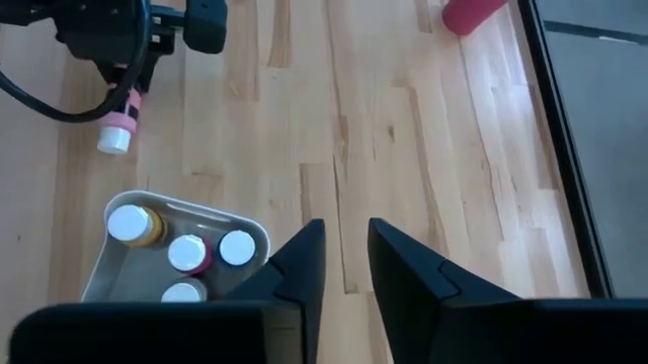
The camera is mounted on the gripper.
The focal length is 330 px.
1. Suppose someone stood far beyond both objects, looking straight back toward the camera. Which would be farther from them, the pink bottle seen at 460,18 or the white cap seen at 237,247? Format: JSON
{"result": "the white cap"}
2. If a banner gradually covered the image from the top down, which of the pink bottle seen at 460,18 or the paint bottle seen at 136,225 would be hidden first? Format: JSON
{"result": "the pink bottle"}
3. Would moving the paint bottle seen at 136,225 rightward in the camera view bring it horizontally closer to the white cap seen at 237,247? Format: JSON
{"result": "yes"}
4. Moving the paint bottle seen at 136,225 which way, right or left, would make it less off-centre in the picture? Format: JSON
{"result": "right"}
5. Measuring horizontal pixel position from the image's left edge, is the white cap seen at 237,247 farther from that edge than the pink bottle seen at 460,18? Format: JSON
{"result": "no"}
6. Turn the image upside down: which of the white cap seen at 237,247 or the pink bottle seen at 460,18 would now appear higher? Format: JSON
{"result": "the white cap"}
